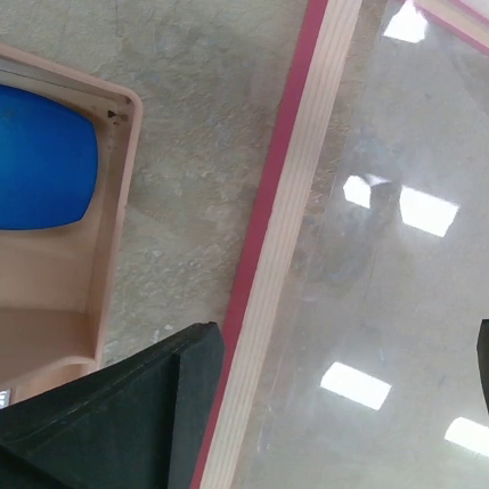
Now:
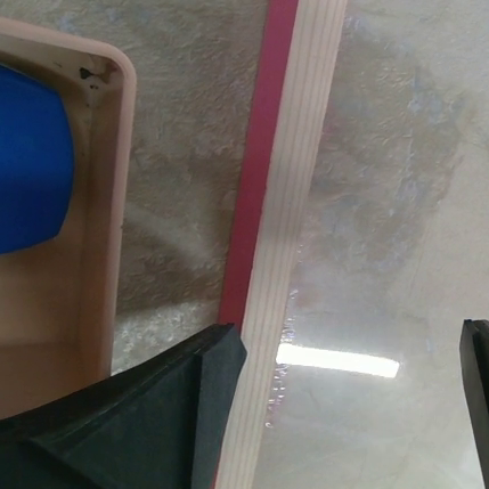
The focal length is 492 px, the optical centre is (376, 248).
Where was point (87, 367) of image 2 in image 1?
[91, 325]
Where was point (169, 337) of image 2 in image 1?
[156, 319]
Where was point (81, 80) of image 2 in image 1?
[108, 118]
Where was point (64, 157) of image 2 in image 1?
[91, 164]
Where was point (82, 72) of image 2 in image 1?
[109, 113]
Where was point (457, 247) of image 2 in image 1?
[404, 268]
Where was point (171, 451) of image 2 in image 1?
on the gripper
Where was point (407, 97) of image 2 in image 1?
[354, 142]
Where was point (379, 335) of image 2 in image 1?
[335, 340]
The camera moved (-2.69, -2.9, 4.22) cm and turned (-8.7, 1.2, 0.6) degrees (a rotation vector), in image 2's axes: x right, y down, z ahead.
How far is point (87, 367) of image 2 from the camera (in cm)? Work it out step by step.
Same point in image 1: (91, 325)
Lens distortion: small
Without the rotation = (91, 325) rotated by (8.7, -1.2, -0.6) degrees = (81, 253)
Shift in y = 253 − 367 = -114 px
Pixels from centre = 253 − 248 = 5 px
Depth = (focal length × move down − pixels from centre × move ahead) / shift = (492 × (-2.9) − 5 × 4.22) / (-114) = (-1426.8 − 21.1) / (-114) = -1447.9 / (-114) = 12.7 cm
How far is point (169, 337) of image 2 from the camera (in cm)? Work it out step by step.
Same point in image 1: (156, 319)
Lens distortion: small
Without the rotation = (156, 319) rotated by (8.7, -1.2, -0.6) degrees = (146, 246)
Shift in y = 246 − 337 = -91 px
Pixels from centre = 246 − 248 = -2 px
Depth = (focal length × move down − pixels from centre × move ahead) / shift = (492 × (-2.9) − (-2) × 4.22) / (-91) = (-1426.8 − (-8.44)) / (-91) = -1418.36 / (-91) = 15.6 cm
